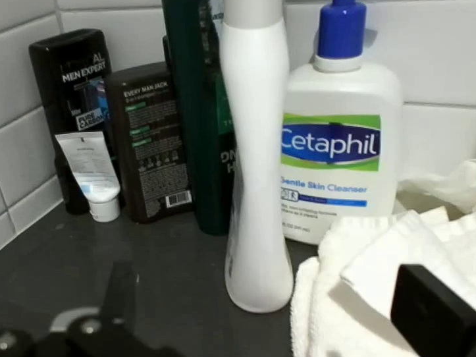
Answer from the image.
Split the photo with one vertical cut so the Cetaphil pump bottle located at 334,150 and the dark green bottle located at 210,124 land in different parts: is the dark green bottle located at 210,124 in the right or left part?
Left.
Which side edge of the image is the Cetaphil pump bottle located at 334,150 not close to, left or right?
Left.
